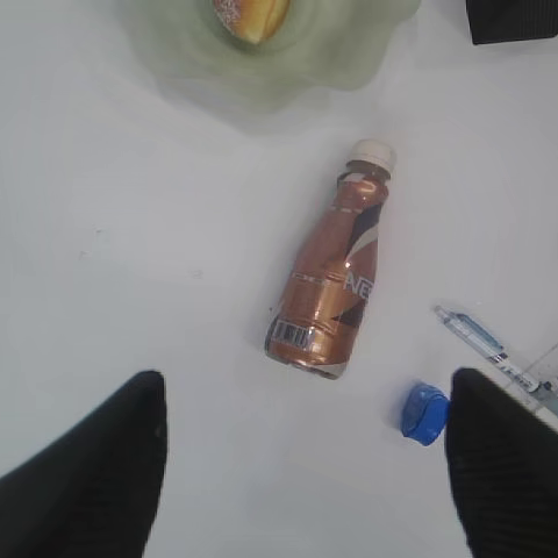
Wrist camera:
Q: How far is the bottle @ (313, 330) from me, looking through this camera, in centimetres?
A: 36.1
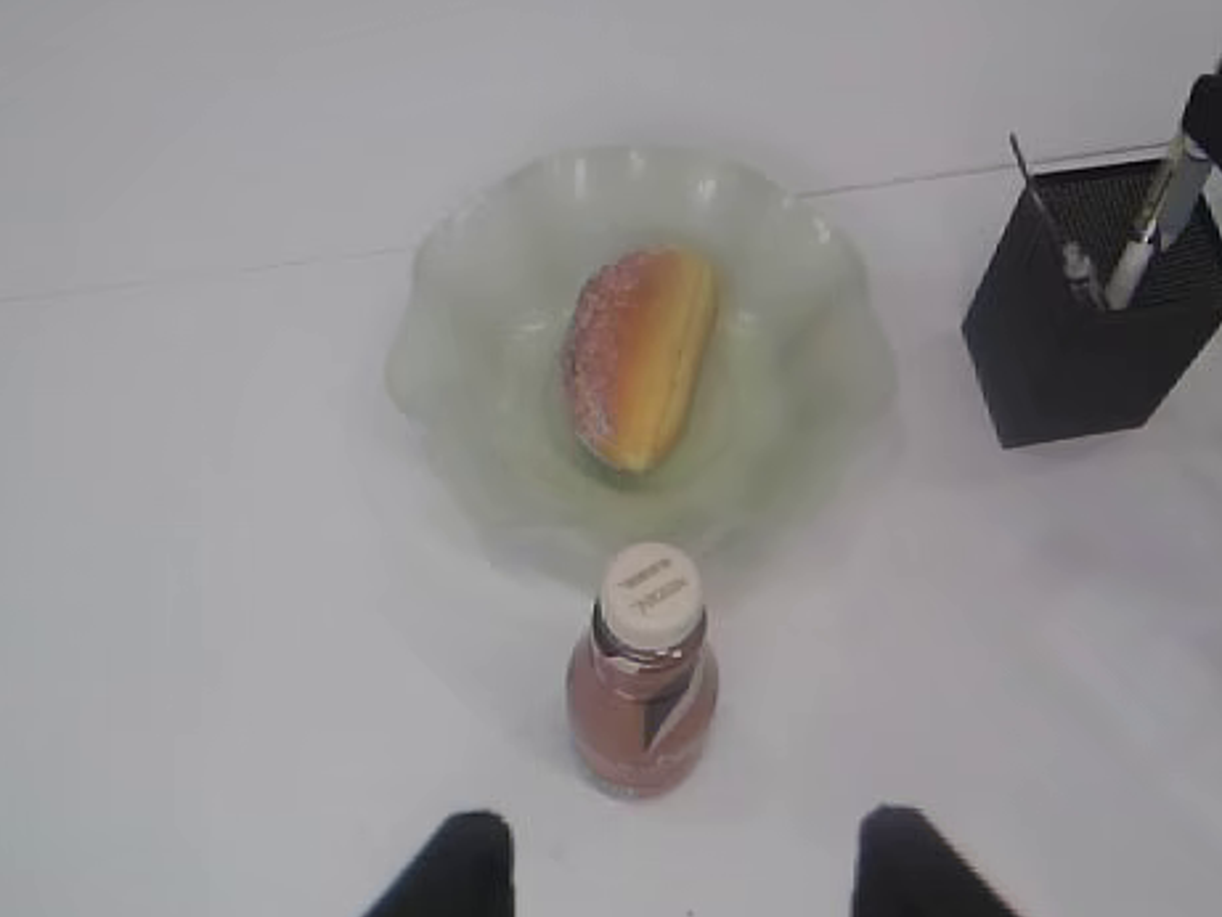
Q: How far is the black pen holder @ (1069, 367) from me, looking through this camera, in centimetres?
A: 55.0
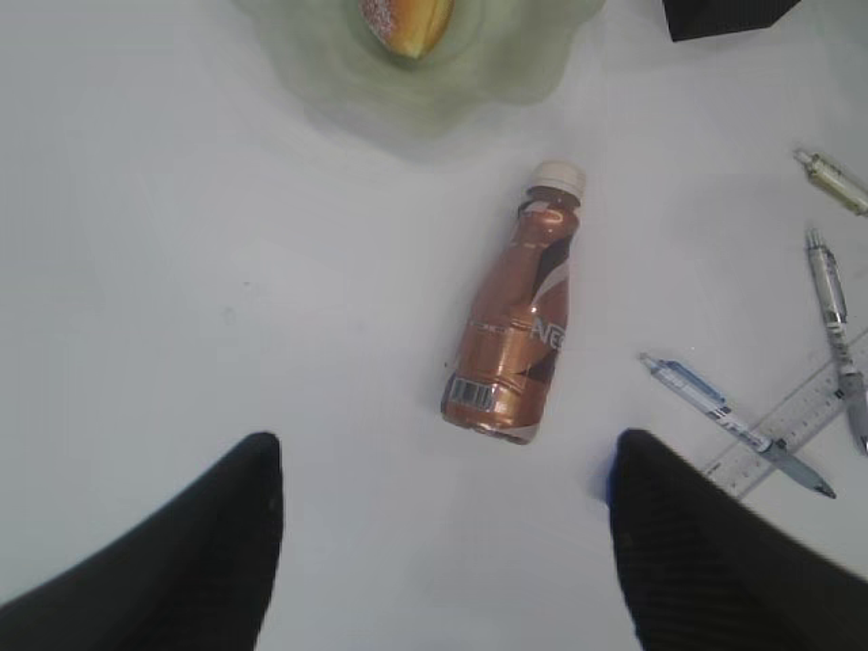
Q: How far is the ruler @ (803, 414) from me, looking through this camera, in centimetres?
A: 42.3
